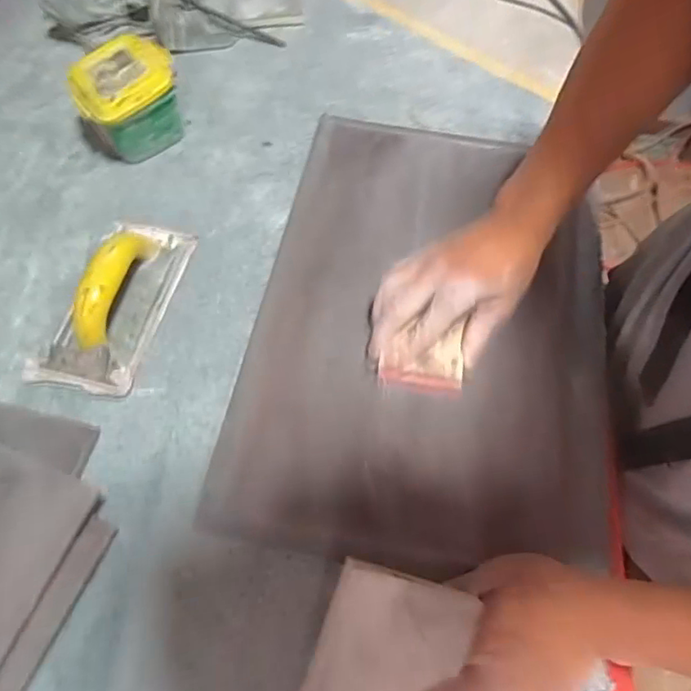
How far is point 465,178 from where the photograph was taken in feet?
1.99

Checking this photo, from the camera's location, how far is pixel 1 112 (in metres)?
0.69

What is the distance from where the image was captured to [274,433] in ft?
1.59

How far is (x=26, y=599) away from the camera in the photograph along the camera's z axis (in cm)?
40.6

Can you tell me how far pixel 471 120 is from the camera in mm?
668

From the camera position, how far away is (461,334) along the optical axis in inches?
19.15

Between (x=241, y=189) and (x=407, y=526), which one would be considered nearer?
(x=407, y=526)

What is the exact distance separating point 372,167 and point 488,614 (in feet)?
1.54

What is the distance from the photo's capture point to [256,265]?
1.877 ft

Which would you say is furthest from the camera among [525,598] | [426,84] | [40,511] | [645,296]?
[426,84]

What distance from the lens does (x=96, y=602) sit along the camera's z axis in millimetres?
429

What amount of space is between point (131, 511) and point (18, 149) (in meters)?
0.47

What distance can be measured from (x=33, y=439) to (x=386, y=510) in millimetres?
312

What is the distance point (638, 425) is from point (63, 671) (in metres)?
0.52

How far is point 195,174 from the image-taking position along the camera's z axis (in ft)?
2.09

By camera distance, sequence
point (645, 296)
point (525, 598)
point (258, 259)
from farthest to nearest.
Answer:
point (258, 259) → point (645, 296) → point (525, 598)

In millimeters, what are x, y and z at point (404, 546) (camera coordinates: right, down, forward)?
(48, 164, 445)

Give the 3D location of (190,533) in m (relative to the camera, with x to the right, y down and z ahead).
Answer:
(-0.132, 0.160, 0.463)

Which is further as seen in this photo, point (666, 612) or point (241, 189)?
point (241, 189)

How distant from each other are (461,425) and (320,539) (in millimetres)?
157

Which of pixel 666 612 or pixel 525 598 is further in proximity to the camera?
pixel 525 598

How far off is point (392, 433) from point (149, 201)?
0.38m

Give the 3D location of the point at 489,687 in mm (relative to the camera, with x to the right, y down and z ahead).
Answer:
(102, 242, 384)
